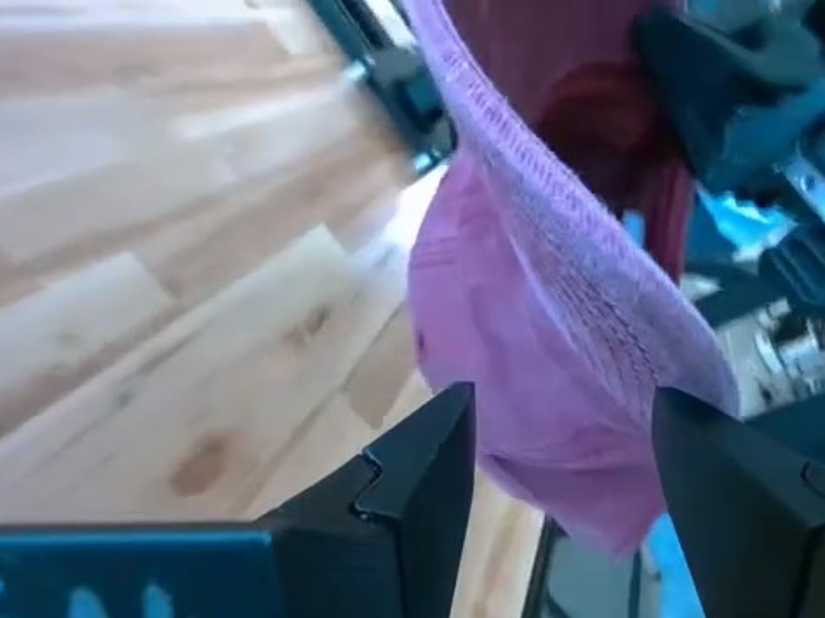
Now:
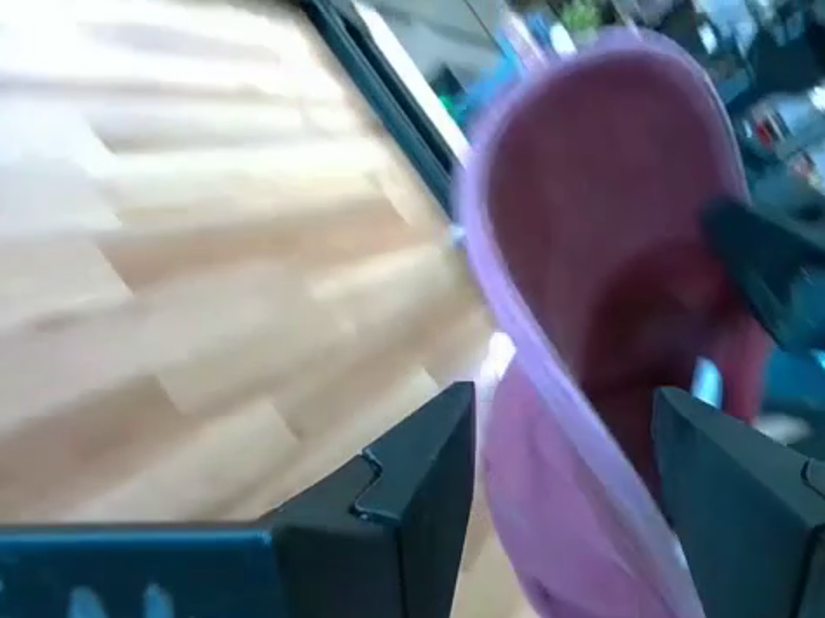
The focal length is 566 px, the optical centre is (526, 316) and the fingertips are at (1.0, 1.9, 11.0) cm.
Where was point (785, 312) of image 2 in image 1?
[715, 149]
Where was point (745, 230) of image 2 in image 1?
[684, 53]
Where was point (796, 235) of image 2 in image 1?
[736, 61]
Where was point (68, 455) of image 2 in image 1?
out of view
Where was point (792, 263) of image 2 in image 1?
[729, 95]
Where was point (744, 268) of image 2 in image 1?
[678, 99]
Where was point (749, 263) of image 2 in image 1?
[684, 93]
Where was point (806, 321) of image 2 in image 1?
[735, 160]
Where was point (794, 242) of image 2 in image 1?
[734, 69]
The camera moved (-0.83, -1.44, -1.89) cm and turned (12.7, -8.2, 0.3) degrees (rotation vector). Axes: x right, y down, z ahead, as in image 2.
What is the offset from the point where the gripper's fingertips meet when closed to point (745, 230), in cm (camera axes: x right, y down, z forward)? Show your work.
In image 1: (684, 53)
Lens distortion: small
Corrected for the turn = (684, 53) rotated by (-12.7, 8.2, -0.3) degrees = (759, 184)
Disparity in y = 184 - 230 = -46 px
Pixels from centre = 184 - 316 = -132 px
Depth = (focal length × move down - pixels from centre × move ahead) / disparity = (566 × (-1.44) - (-132) × (-1.89)) / (-46) = (-815.04 - 249.48) / (-46) = -1064.52 / (-46) = 23.1 cm
Right of the camera = (x - centre x) × depth / focal length = (745 - 526) × 23.1 / 566 = 8.9 cm
Down from the camera = (y - centre y) × depth / focal length = (230 - 316) × 23.1 / 566 = -3.5 cm
Offset = (right, down, depth) - fingertips = (8.9, -3.5, 23.1) - (1.0, 1.9, 11.0) = (7.9, -5.4, 12.1) cm
Is that point where the fingertips would close? no
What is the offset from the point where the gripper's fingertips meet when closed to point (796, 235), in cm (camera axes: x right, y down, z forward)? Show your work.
In image 1: (736, 61)
Lens distortion: small
Corrected for the turn = (736, 61) rotated by (-12.7, 8.2, -0.3) degrees = (814, 188)
Disparity in y = 188 - 235 = -47 px
Pixels from centre = 188 - 316 = -128 px
Depth = (focal length × move down - pixels from centre × move ahead) / disparity = (566 × (-1.44) - (-128) × (-1.89)) / (-47) = (-815.04 - 241.92) / (-47) = -1056.96 / (-47) = 22.5 cm
Right of the camera = (x - centre x) × depth / focal length = (796 - 526) × 22.5 / 566 = 10.7 cm
Down from the camera = (y - centre y) × depth / focal length = (235 - 316) × 22.5 / 566 = -3.2 cm
Offset = (right, down, depth) - fingertips = (10.7, -3.2, 22.5) - (1.0, 1.9, 11.0) = (9.7, -5.1, 11.5) cm
Is that point where the fingertips would close? no
